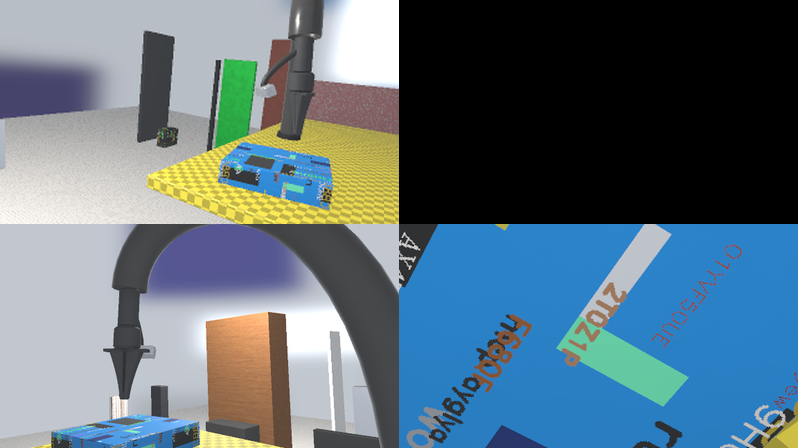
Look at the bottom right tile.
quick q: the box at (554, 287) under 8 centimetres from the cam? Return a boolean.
False
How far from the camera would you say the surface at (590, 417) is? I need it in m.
Somewhere near 0.177 metres.
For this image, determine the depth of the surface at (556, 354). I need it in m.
That's 0.165 metres.
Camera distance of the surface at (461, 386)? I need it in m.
I'd estimate 0.171 metres.
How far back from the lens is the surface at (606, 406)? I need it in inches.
About 6.9 inches from the camera.
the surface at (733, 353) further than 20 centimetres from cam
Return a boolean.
False
